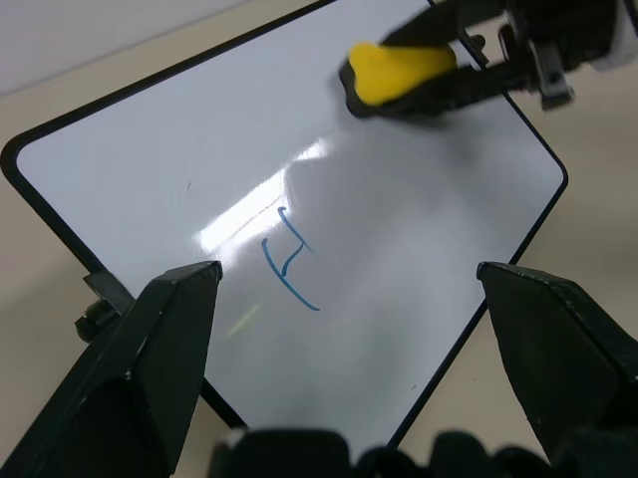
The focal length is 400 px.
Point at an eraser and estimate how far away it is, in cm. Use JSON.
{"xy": [399, 73], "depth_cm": 20.7}
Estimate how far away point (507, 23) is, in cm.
20.3
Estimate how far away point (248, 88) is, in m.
0.19
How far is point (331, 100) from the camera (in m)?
0.21
